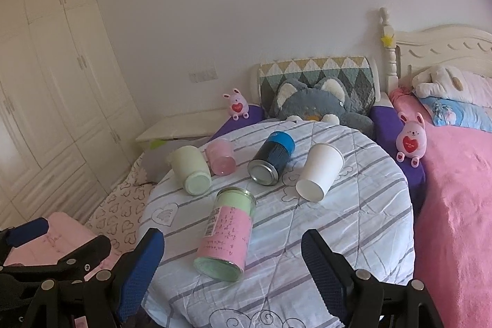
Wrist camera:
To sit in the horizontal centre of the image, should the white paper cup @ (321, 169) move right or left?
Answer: left
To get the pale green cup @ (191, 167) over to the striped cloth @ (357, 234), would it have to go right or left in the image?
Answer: right
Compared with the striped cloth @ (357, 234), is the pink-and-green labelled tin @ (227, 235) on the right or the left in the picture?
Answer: left
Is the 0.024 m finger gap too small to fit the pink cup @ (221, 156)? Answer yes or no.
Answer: Yes.
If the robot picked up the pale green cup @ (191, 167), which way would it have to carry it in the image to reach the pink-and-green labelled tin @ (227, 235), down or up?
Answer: down
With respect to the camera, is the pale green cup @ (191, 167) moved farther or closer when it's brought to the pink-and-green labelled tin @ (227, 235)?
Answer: closer
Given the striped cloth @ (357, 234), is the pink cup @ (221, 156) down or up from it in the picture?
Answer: up
